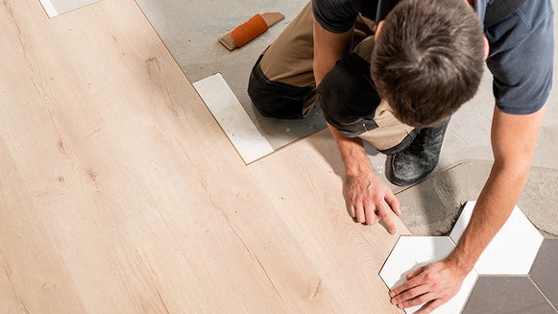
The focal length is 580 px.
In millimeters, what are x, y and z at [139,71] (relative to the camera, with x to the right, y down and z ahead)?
(-409, -252, 1762)

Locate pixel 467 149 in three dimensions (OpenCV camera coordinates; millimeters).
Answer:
(529, -22, 1605)

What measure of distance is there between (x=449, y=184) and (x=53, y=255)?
103 cm

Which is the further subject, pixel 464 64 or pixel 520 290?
pixel 520 290

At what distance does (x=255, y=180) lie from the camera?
5.13 ft

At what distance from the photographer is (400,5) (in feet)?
2.59

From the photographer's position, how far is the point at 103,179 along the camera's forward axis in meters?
1.58

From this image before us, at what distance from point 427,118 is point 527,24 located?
0.98 feet

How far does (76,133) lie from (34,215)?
10.0 inches

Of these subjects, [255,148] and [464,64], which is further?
[255,148]

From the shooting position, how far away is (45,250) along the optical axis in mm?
1481

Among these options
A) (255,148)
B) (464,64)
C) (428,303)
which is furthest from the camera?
(255,148)

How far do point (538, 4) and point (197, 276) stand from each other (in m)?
0.96

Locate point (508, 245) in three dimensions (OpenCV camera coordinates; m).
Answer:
(0.58, 0.22, 1.43)

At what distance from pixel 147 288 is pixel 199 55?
2.44 ft

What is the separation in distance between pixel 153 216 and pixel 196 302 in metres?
0.26

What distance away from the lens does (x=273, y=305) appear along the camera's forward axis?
1.39 metres

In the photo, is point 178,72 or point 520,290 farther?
point 178,72

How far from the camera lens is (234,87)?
68.8 inches

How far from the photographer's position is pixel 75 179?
1.58 meters

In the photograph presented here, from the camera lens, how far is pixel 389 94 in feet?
2.67

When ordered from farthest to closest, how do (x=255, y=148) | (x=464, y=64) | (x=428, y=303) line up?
(x=255, y=148) > (x=428, y=303) > (x=464, y=64)

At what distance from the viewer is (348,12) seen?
1.15 metres
